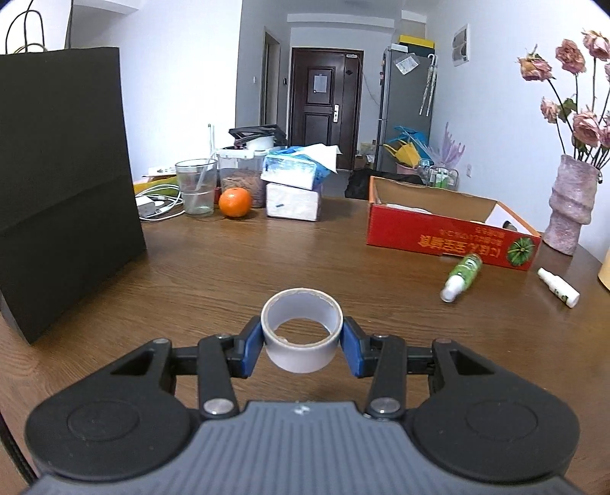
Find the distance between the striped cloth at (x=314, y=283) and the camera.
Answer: no striped cloth in view
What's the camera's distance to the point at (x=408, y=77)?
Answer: ~2.50 metres
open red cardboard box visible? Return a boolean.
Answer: true
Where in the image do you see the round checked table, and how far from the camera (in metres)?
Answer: not in the image
